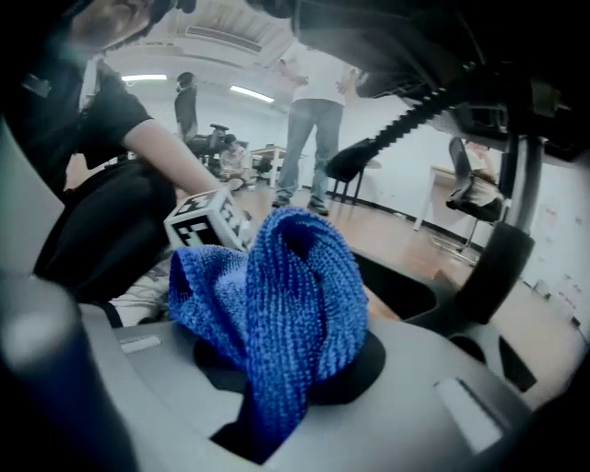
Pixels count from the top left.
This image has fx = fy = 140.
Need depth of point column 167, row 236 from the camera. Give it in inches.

approx. 7.9in

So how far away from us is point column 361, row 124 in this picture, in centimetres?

approx. 210.6cm

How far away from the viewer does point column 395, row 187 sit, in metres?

approx. 1.972m

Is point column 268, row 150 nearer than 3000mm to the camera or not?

yes

